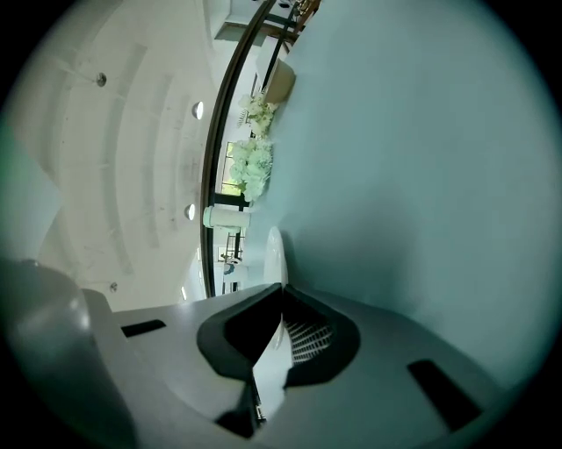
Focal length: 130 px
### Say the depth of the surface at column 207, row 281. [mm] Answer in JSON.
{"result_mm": 853}

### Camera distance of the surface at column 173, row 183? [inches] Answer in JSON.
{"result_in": 155.2}

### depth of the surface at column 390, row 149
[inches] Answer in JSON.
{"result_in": 2.2}

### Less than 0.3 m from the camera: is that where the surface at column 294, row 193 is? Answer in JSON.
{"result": true}

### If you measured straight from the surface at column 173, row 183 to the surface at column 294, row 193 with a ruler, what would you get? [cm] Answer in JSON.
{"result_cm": 561.6}

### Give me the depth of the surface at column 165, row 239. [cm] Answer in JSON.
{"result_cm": 390.0}

